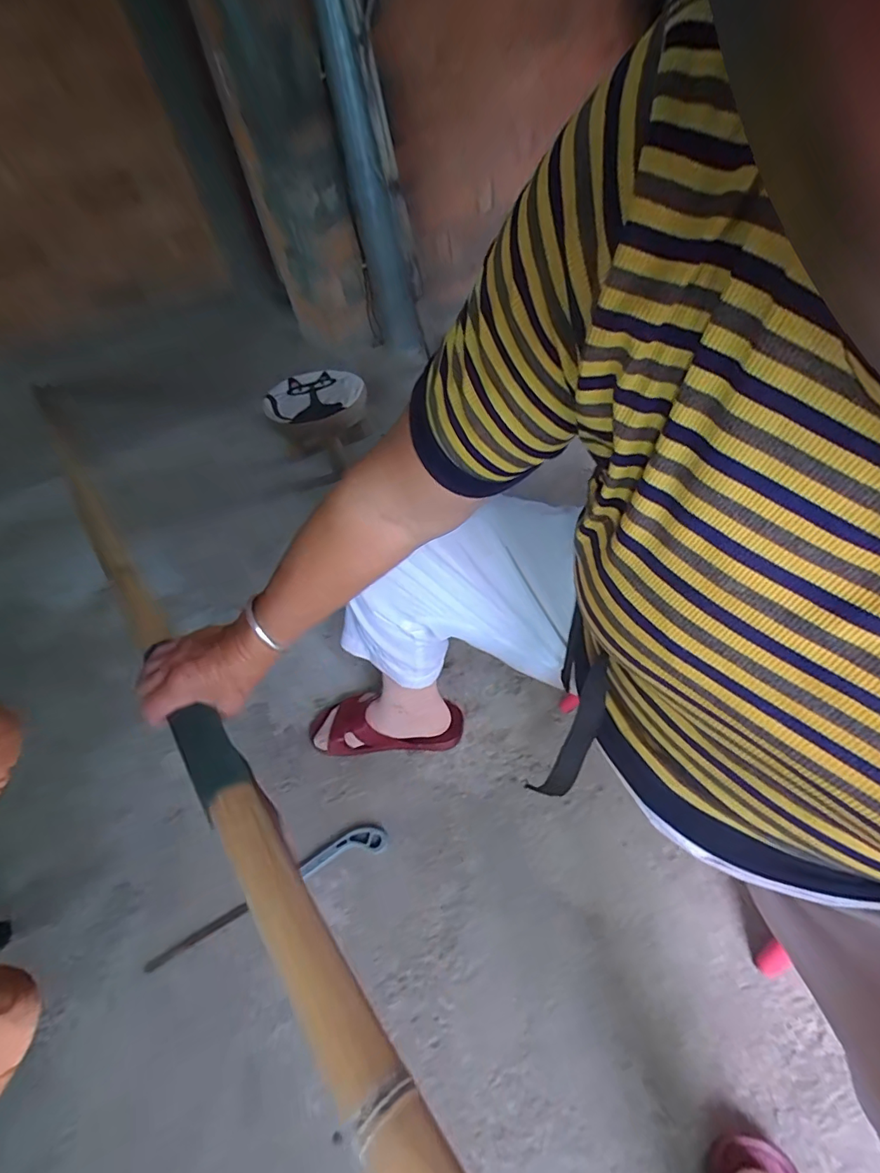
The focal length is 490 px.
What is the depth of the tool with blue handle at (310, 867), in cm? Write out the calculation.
Endpoints: (146, 963), (387, 835)
True span ≈ 37.8 cm
Span in pixels = √((387 − 146)² + (963 − 835)²) = 273 px
Distance from the camera = focal length × true span / span in pixels = 490 × 37.8 / 273 = 67.8 cm
